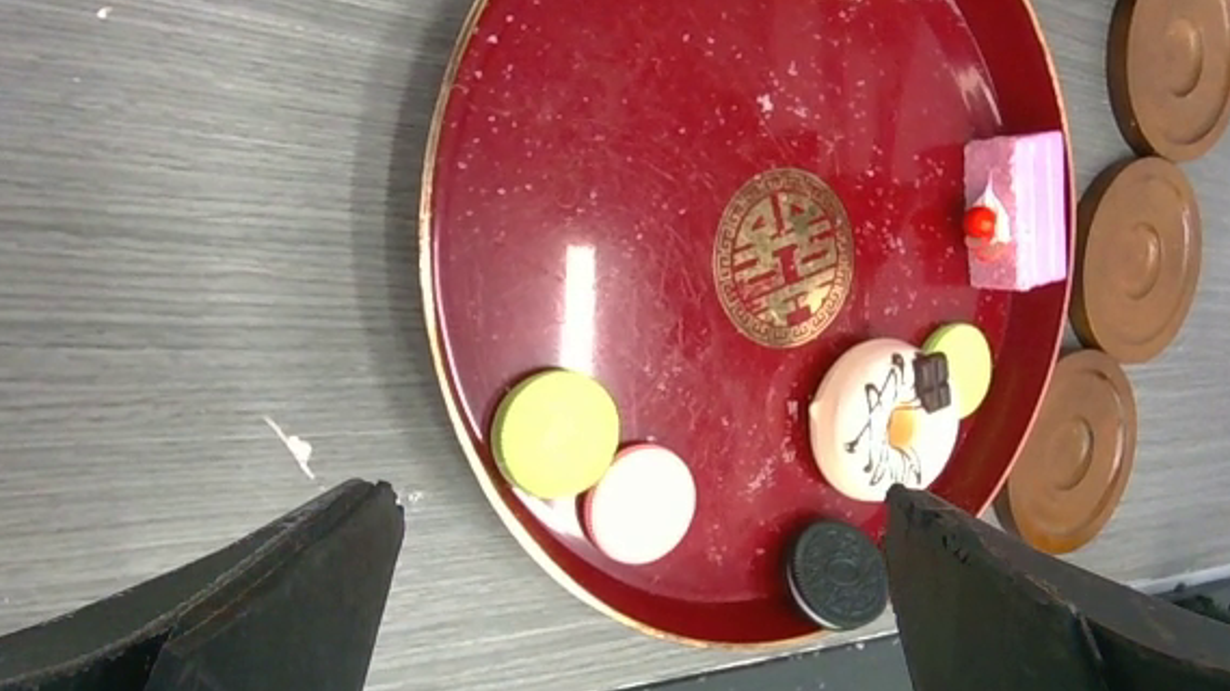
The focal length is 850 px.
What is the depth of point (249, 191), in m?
0.240
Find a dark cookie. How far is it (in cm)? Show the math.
Pixel: (837, 575)
Edge pixels: (836, 521), (836, 629)
Apparent size = 629 - 521 = 108 px
Actual size ≈ 4.4 cm
Distance from the camera = focal length × actual size / apparent size = 850 × 4.4 / 108 = 34.6 cm
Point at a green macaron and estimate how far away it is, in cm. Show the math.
Pixel: (554, 430)
Edge pixels: (524, 493), (584, 373)
Apparent size = √((584 - 524)² + (493 - 373)²) = 134 px
Actual size ≈ 4.5 cm
Distance from the camera = focal length × actual size / apparent size = 850 × 4.5 / 134 = 28.5 cm
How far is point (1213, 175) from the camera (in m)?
0.485
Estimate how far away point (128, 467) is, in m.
0.235
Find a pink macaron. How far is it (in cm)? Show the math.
Pixel: (640, 502)
Edge pixels: (605, 555), (679, 459)
Apparent size = √((679 - 605)² + (555 - 459)²) = 121 px
Actual size ≈ 4.4 cm
Distance from the camera = focal length × actual size / apparent size = 850 × 4.4 / 121 = 30.9 cm
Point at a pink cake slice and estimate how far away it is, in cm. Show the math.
Pixel: (1017, 208)
Edge pixels: (1014, 137), (1019, 291)
Apparent size = √((1019 - 1014)² + (291 - 137)²) = 154 px
Actual size ≈ 6.5 cm
Distance from the camera = focal length × actual size / apparent size = 850 × 6.5 / 154 = 35.9 cm
